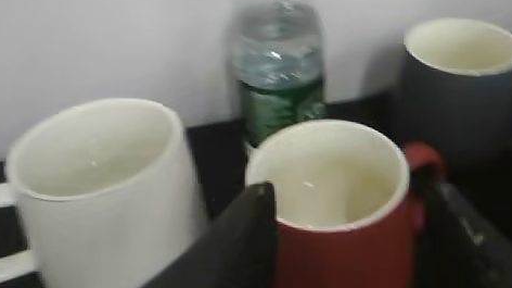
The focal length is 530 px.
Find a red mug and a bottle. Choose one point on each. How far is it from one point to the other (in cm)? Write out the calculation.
Red mug: pixel (344, 264), depth ≈ 22.5 cm
Bottle: pixel (277, 48), depth ≈ 30.7 cm
Offset in the image plane ≈ 10.2 cm
Depth offset = 30.7 − 22.5 = 8.2 cm
Total distance = √(offset in the image plane² + depth offset²) = √(10.2² + 8.2²) = 13.1 cm
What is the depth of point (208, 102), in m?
0.394
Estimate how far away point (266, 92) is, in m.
0.316
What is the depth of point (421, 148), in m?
0.282
